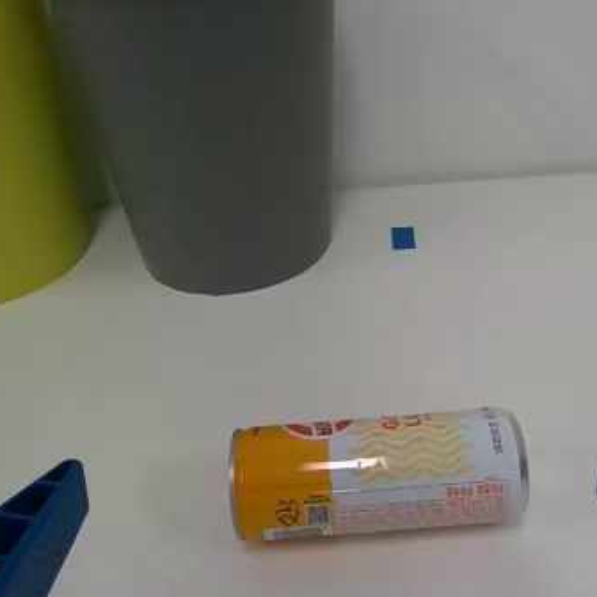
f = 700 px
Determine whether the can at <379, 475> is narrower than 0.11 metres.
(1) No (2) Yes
2
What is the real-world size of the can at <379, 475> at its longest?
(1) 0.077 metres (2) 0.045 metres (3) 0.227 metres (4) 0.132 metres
4
